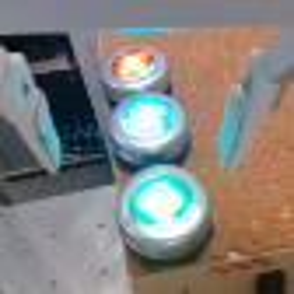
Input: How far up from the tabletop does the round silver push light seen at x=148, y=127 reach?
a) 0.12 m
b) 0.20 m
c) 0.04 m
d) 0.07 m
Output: c
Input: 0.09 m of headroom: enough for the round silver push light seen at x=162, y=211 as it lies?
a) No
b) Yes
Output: b
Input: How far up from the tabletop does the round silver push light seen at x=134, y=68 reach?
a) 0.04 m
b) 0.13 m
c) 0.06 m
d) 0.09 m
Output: a
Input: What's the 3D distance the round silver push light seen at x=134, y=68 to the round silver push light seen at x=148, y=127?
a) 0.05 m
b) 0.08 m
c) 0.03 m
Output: b
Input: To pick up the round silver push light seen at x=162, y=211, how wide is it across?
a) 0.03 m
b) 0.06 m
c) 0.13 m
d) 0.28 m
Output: b
